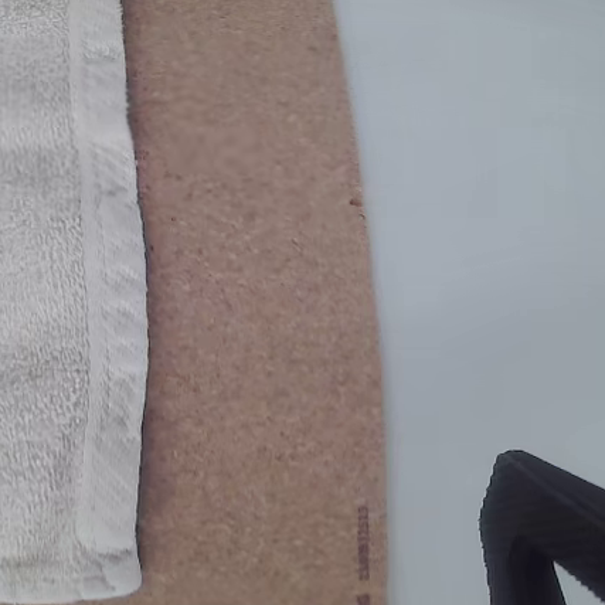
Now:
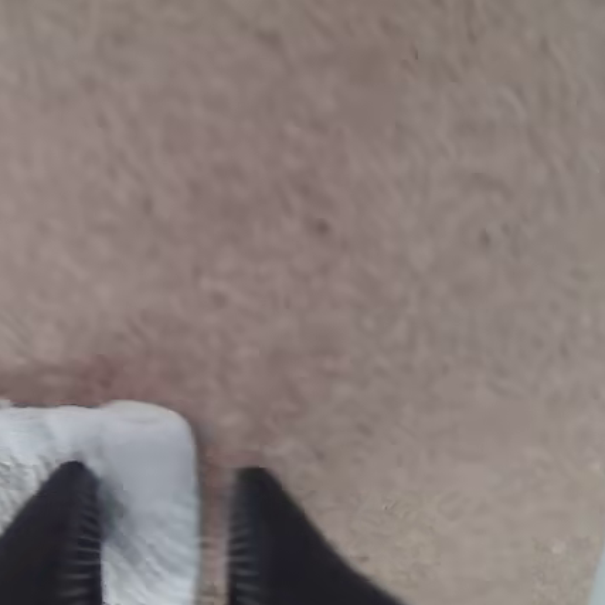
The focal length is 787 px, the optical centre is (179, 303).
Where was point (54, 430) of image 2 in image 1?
out of view
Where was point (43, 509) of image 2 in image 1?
on the gripper
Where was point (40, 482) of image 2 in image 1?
out of view
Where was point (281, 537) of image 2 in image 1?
on the gripper
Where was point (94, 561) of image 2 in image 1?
on the gripper
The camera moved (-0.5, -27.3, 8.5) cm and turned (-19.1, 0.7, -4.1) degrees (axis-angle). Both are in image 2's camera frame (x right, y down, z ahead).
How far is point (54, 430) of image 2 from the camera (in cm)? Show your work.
In image 1: out of view, so can't triangulate
Depth by eye ≈ 10.3 cm
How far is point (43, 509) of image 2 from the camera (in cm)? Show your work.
In image 1: it moves with the camera, so can't triangulate
Depth by eye ≈ 7.8 cm
